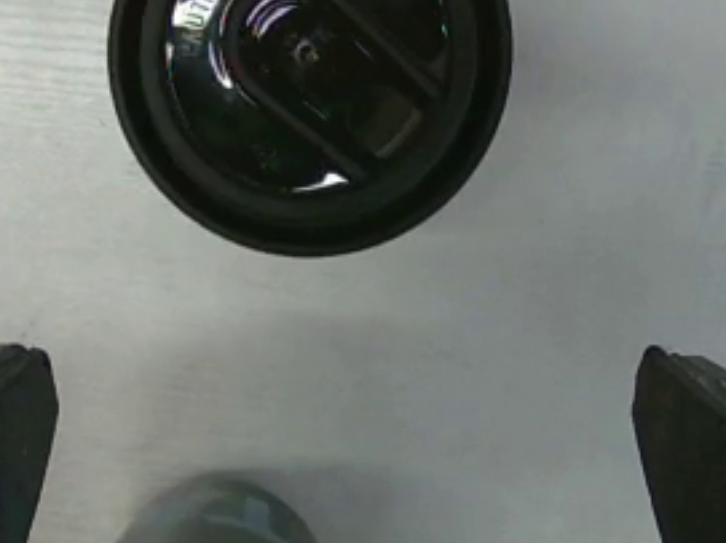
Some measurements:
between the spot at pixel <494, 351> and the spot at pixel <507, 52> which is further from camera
The spot at pixel <494, 351>
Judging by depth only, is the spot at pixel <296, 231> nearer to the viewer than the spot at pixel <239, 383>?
Yes
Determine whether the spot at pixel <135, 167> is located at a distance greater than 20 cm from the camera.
Yes
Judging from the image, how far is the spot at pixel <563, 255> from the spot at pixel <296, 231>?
12.9 cm
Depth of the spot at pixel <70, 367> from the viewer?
33.6 cm
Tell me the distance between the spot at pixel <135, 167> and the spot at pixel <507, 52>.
14.3 cm
